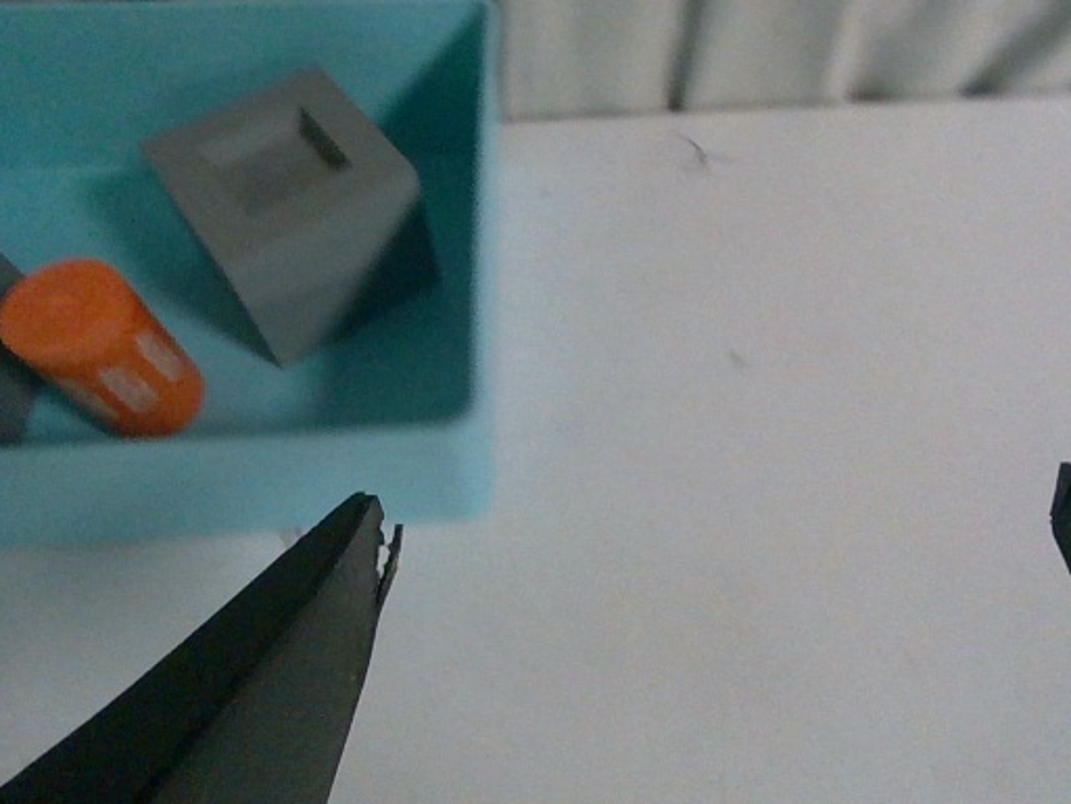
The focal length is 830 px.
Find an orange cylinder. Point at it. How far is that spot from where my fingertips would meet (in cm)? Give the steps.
Where the fingertips would meet: at (684, 499), depth ≈ 10.0 cm
Orange cylinder: at (78, 322), depth ≈ 31.9 cm
Ahead = object depth − fingertip depth = 31.9 − 10.0 = 21.9 cm
Right of the fingertips ≈ -21.7 cm
Down from the fingertips ≈ -1.9 cm
Distance = √(ahead² + right² + down²) = √(21.9² + (-21.7)² + (-1.9)²) = 30.9 cm
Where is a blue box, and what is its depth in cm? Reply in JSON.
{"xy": [355, 397], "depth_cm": 39.0}
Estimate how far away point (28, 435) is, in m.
0.361
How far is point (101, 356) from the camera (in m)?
0.319
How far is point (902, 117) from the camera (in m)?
0.516
